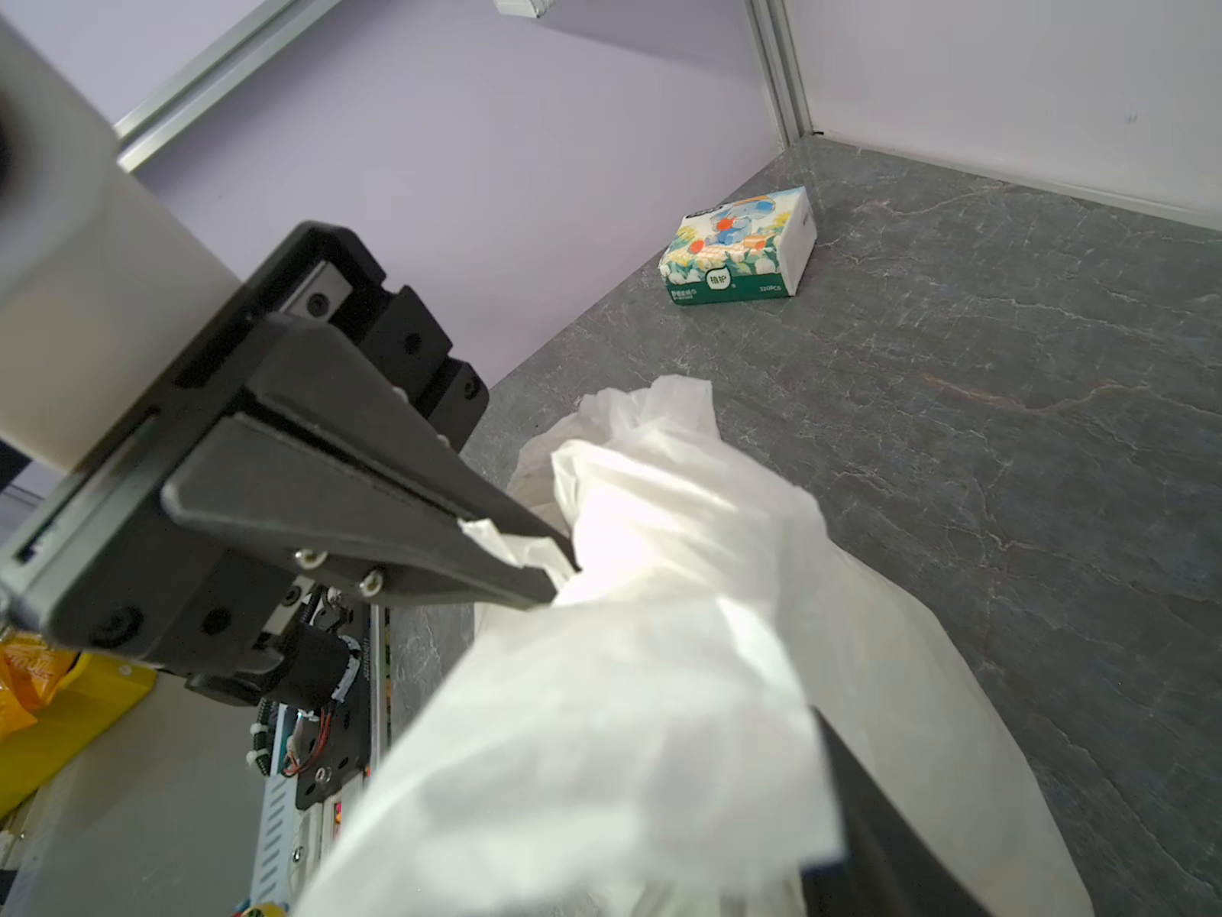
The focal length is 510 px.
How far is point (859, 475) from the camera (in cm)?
36.8
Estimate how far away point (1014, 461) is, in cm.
32.4
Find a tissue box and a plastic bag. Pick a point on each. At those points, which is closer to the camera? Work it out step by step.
Tissue box: pixel (739, 250), depth ≈ 49.7 cm
Plastic bag: pixel (32, 679), depth ≈ 57.8 cm
Comparison: 49.7 < 57.8
Answer: tissue box
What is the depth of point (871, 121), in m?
0.598
